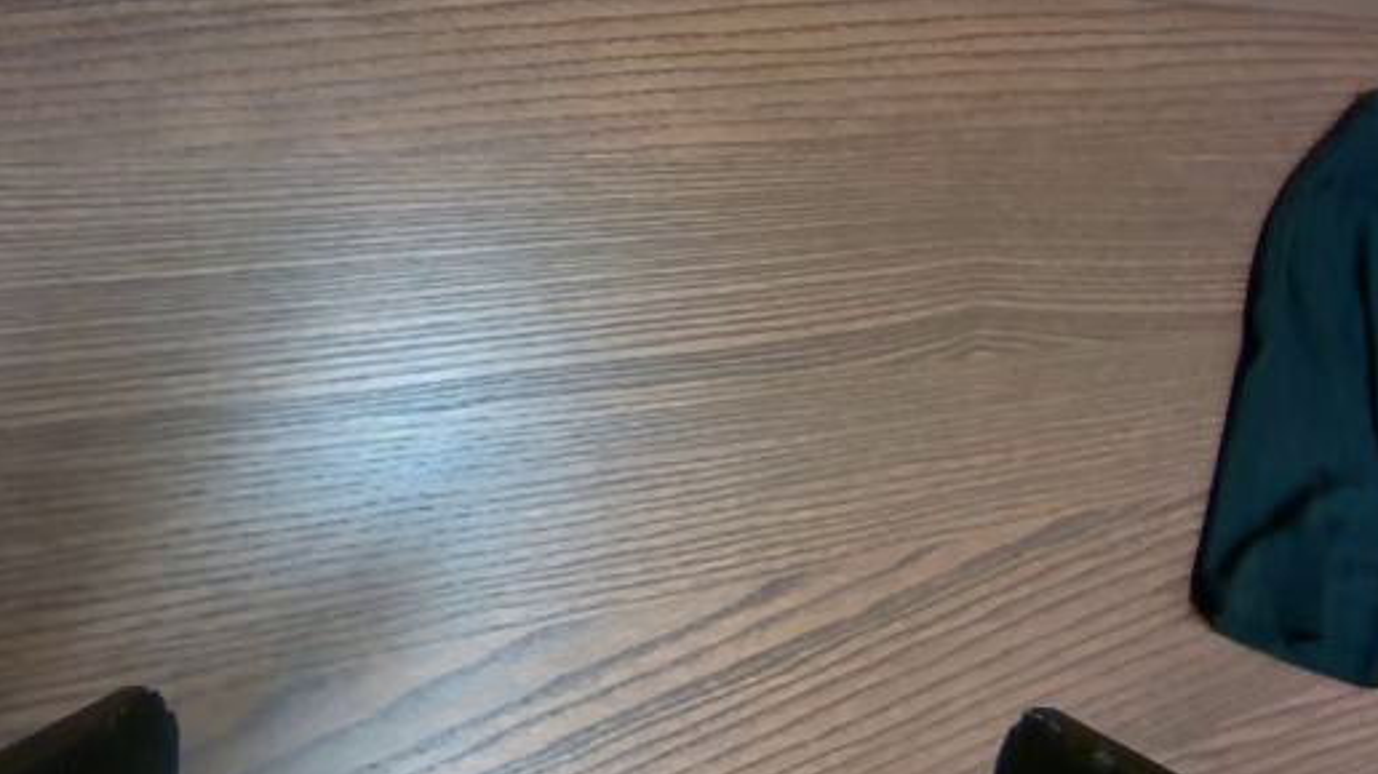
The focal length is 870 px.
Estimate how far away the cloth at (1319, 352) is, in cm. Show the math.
Physical span ~ 29.2 cm
Edge pixels: (1319, 145), (1319, 671)
Span in pixels = 671 - 145 = 526 px
Depth = focal length * physical span / span in pixels = 870 * 29.2 / 526 = 48.3 cm
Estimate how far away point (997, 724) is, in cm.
38.5
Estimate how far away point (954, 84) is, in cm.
39.9
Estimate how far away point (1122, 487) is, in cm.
42.2
